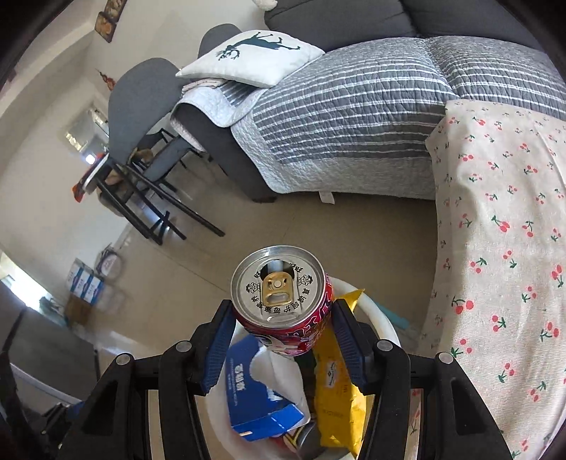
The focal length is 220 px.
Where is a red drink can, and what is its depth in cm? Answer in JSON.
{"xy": [282, 288], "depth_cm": 10.4}
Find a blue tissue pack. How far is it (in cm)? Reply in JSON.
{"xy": [260, 414], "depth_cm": 13.2}
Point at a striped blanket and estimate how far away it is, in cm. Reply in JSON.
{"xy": [346, 123], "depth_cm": 35.9}
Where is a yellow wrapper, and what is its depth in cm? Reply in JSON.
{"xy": [339, 401], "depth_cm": 11.4}
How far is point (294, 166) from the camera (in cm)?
54.5
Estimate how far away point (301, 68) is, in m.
0.467
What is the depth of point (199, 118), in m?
0.553
